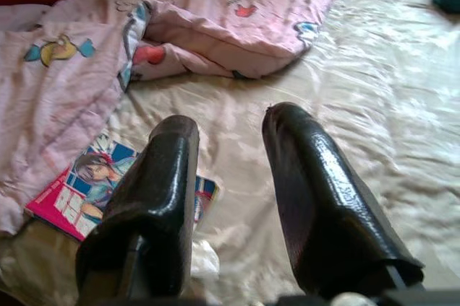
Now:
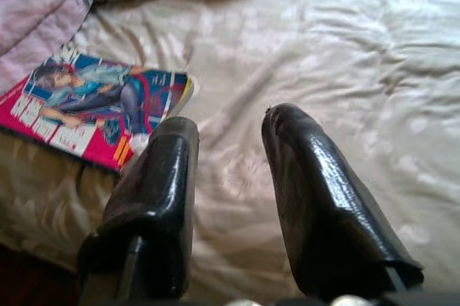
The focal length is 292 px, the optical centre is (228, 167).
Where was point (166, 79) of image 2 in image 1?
[196, 183]
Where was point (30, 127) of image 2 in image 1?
[73, 224]
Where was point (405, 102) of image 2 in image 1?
[403, 220]
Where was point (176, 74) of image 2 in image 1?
[205, 180]
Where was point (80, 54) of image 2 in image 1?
[116, 144]
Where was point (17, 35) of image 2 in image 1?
[63, 125]
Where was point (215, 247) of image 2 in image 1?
out of view
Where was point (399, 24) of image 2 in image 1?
[399, 132]
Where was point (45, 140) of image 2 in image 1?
hidden
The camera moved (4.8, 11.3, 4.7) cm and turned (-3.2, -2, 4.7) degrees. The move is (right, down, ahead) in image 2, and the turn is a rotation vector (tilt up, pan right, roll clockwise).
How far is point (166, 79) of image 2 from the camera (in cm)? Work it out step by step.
In image 1: (196, 183)
Lens distortion: small
Without the rotation = (196, 183) rotated by (3.2, 2, -4.7) degrees = (207, 169)
Disparity in y = 169 − 79 = 90 px
Pixels from centre = 169 − 167 = 2 px
Depth = (focal length × move down − pixels from centre × move ahead) / disparity = (292 × 11.3 − 2 × 4.7) / 90 = (3299.6 − 9.4) / 90 = 3290.2 / 90 = 36.6 cm
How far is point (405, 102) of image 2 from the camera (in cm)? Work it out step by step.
In image 1: (403, 220)
Lens distortion: small
Without the rotation = (403, 220) rotated by (3.2, 2, -4.7) degrees = (419, 189)
Disparity in y = 189 − 102 = 87 px
Pixels from centre = 189 − 167 = 22 px
Depth = (focal length × move down − pixels from centre × move ahead) / disparity = (292 × 11.3 − 22 × 4.7) / 87 = (3299.6 − 103.4) / 87 = 3196.2 / 87 = 36.7 cm
